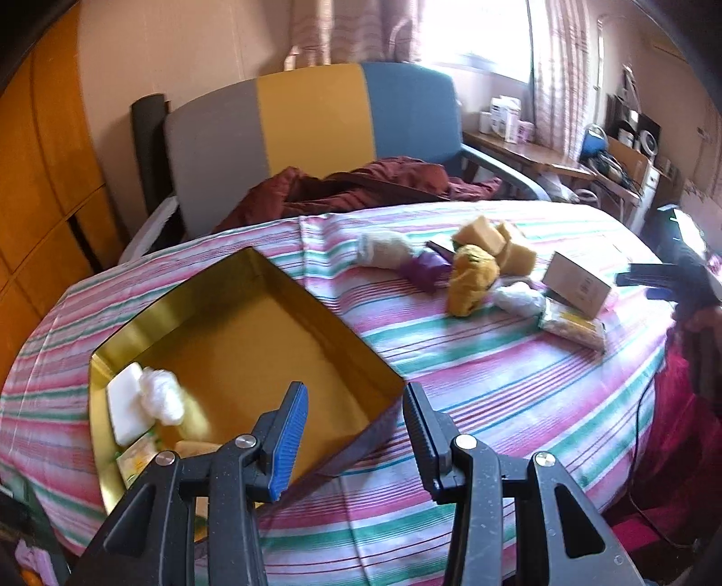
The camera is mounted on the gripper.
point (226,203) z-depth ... 880 millimeters
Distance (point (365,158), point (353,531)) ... 1021 millimeters
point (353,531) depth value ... 159 millimeters
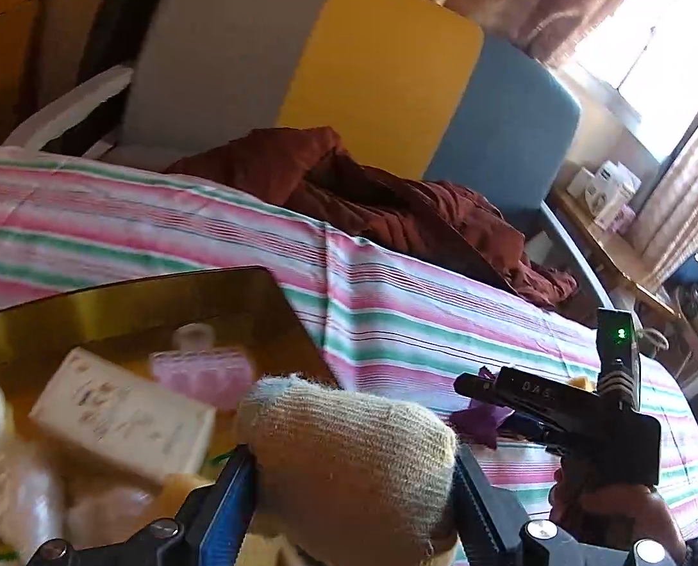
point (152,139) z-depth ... 826 millimeters
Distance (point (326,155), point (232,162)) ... 142 millimeters
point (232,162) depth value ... 519 millimeters
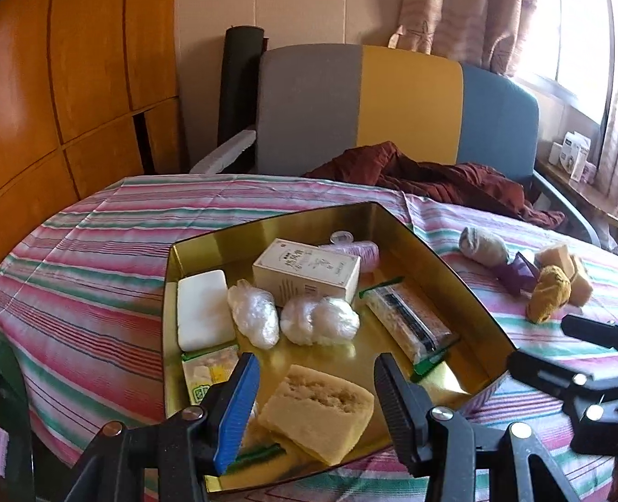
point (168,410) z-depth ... 151 millimeters
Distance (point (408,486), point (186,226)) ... 453 millimeters
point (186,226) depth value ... 433 millimeters
